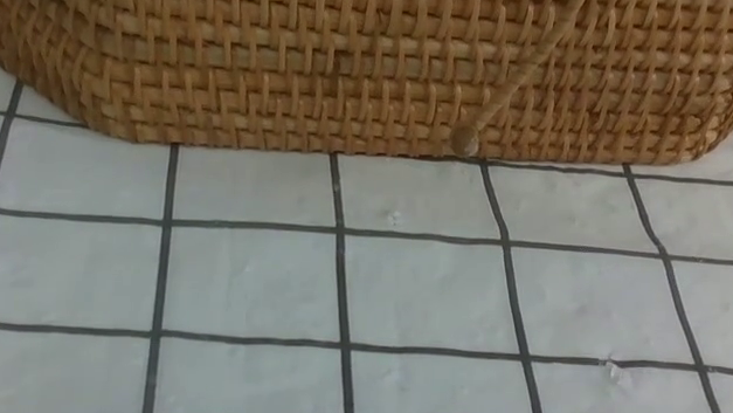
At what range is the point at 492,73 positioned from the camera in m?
0.31

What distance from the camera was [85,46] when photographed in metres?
0.30

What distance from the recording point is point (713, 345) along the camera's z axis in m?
0.30

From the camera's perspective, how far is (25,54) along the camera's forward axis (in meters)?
0.32

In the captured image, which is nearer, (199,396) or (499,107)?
(199,396)

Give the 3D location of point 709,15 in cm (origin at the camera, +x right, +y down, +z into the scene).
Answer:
(9.7, -5.4, 30.7)

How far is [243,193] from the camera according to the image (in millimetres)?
309

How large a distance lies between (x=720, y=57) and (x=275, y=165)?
5.31 inches

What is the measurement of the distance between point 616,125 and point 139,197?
0.15 meters

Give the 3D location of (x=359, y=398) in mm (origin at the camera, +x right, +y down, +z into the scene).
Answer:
(-2, 48, 262)

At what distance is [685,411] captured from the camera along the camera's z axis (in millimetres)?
278

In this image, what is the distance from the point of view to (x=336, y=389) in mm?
263

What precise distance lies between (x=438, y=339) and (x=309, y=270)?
4.1 cm

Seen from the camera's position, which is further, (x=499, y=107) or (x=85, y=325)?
(x=499, y=107)

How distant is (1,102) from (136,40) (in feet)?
0.19

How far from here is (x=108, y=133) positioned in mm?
315

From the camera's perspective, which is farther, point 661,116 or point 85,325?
point 661,116

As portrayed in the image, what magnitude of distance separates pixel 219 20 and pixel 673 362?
154 millimetres

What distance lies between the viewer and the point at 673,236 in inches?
12.92

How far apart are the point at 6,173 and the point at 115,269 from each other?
48mm

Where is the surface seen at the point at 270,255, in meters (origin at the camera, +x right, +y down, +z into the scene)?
(-0.027, 0.014, 0.293)
